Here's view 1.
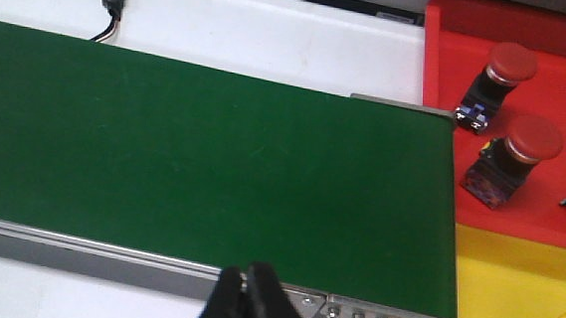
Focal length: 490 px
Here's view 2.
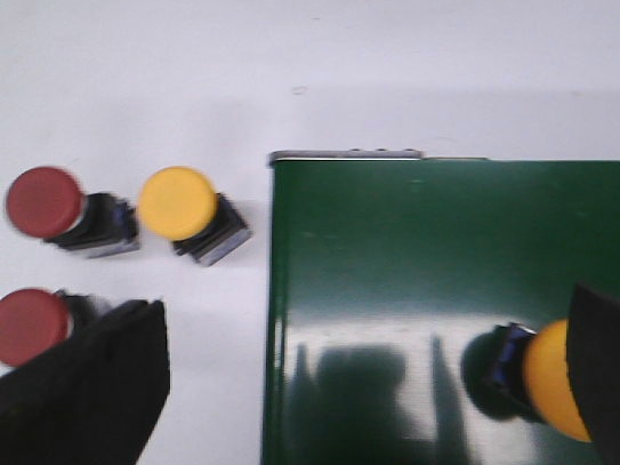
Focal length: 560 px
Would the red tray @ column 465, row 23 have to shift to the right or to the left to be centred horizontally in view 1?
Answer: Left.
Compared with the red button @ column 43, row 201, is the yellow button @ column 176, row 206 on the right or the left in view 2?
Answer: Right.
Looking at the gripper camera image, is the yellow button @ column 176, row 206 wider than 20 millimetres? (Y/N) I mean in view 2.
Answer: Y.
